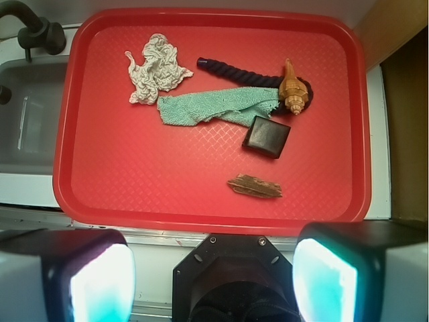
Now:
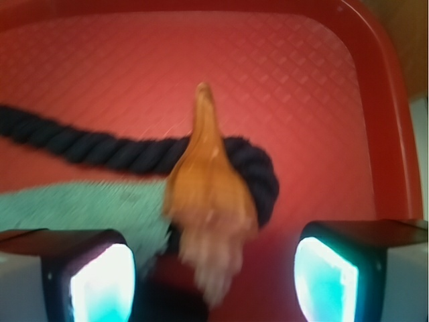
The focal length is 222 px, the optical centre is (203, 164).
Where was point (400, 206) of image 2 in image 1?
[360, 109]
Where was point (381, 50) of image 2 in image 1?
[357, 50]
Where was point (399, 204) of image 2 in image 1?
[360, 108]
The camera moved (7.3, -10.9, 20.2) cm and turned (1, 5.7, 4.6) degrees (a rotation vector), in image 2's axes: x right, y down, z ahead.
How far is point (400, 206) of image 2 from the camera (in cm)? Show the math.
In image 1: (360, 109)
Lens distortion: too large to triangulate
Depth ≈ 11.0 cm
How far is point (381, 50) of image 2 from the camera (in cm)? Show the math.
In image 1: (357, 50)
Lens distortion: too large to triangulate
Depth ≈ 11.8 cm
